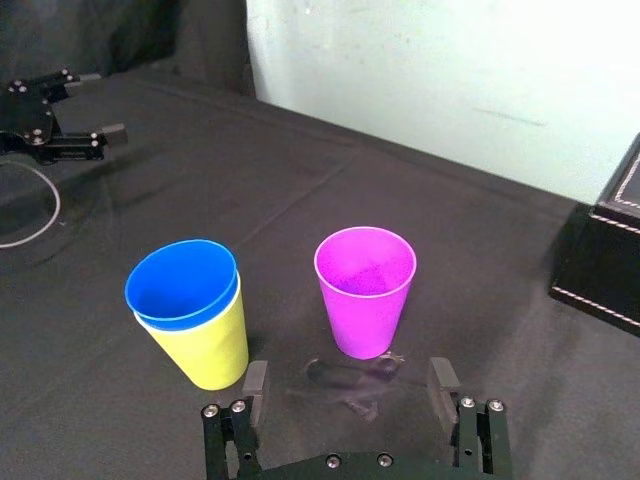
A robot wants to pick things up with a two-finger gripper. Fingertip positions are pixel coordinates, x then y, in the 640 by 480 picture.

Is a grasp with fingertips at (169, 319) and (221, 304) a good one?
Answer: No

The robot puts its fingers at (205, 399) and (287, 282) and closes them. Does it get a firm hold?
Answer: No

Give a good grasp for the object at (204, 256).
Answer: [[126, 338], [257, 281]]

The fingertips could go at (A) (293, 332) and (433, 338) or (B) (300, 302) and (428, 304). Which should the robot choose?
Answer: B

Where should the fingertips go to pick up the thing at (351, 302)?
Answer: [[301, 287], [428, 292]]

